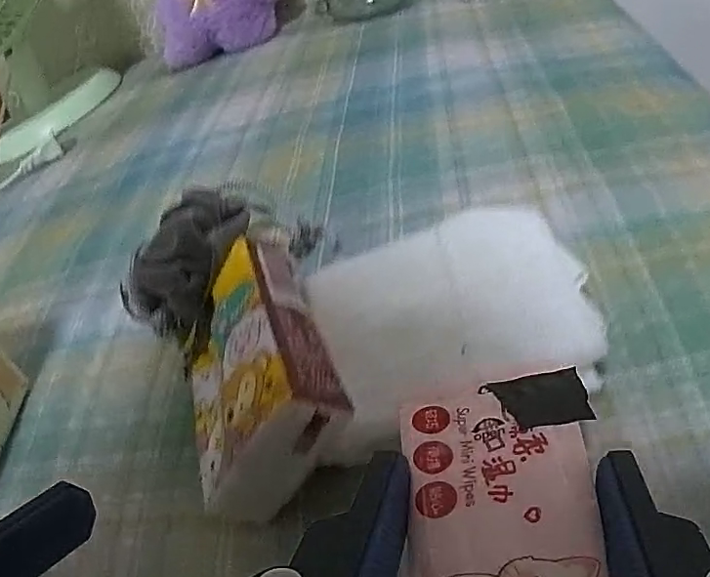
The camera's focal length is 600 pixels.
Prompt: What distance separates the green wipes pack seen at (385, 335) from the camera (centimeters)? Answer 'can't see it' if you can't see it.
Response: can't see it

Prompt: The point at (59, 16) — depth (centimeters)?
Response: 62.2 cm

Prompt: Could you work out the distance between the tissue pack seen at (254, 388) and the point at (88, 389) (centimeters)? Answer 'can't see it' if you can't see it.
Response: 12.8 cm

